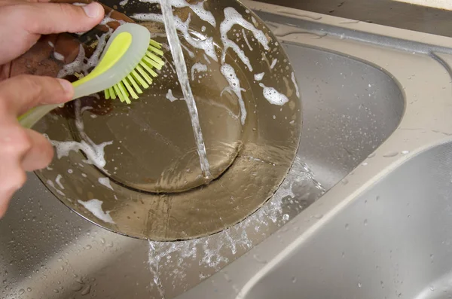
| width of the dish brush at (114, 69) | 2.0 inches. |
| the dish brush at (114, 69) z distance from camera | 24.8 inches. |
